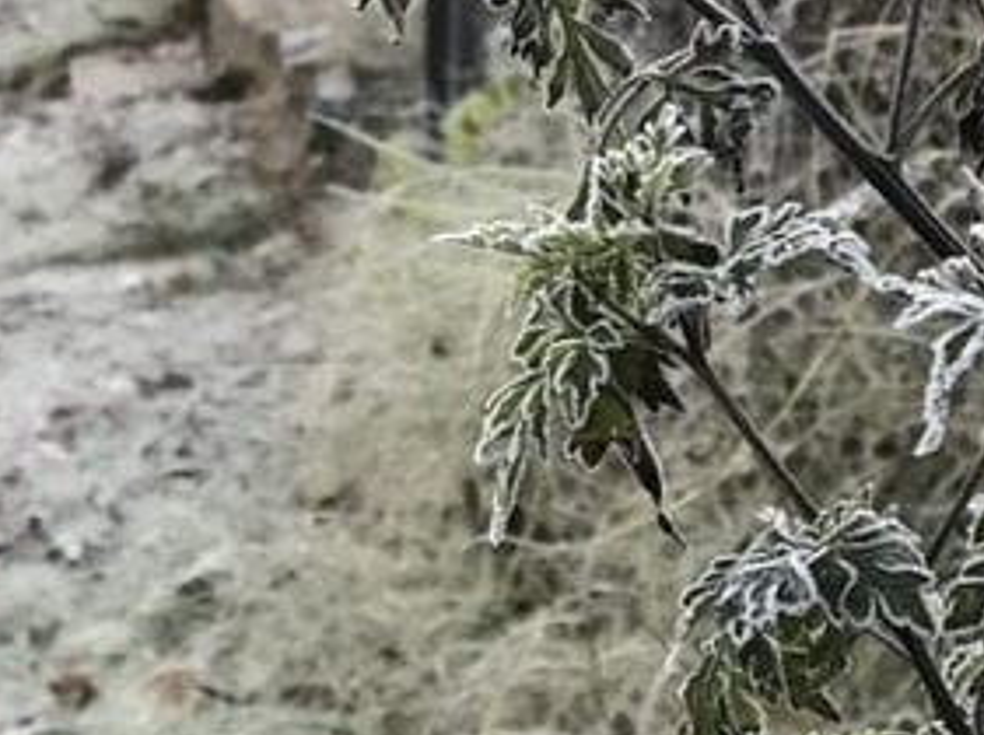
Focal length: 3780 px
Query: Estimate the frosty leaf near x=600, y=316's real width, not how big it looks in the image. Use centimetres.
Result: 5.6 cm
Query: Along the viewing direction, how far away is the frosty leaf near x=600, y=316, in centimetres?
Result: 87.3 cm
Query: Report the longest visible dimension of the frosty leaf near x=600, y=316. Use centimetres.
Result: 10.6 cm
